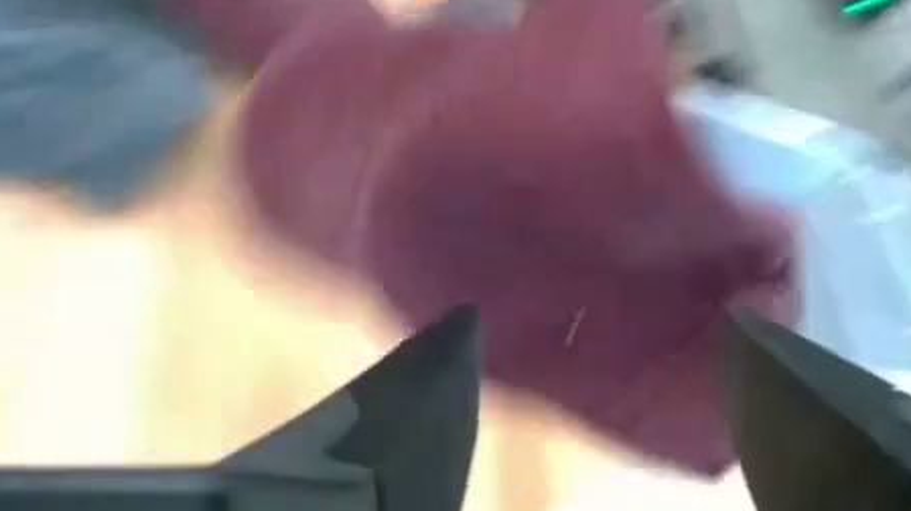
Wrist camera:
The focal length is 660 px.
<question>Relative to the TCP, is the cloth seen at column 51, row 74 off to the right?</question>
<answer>No</answer>
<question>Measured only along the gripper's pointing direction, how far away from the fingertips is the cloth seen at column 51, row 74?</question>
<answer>The cloth seen at column 51, row 74 is 256 millimeters ahead.</answer>
